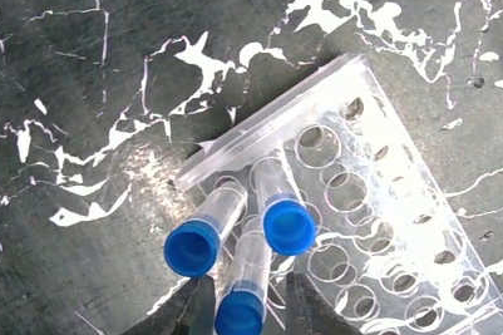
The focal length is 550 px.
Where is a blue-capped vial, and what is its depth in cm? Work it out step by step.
Position in the image: (290, 228)
Edge pixels: (261, 216), (297, 198)
Span in the image = √((297 - 261)² + (216 - 198)²) = 40 px
True span ≈ 1.0 cm
Distance from the camera = focal length · true span / span in the image = 550 · 1.0 / 40 = 13.8 cm
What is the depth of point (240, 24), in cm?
20.2
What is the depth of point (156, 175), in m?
0.22
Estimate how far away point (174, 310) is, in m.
0.12
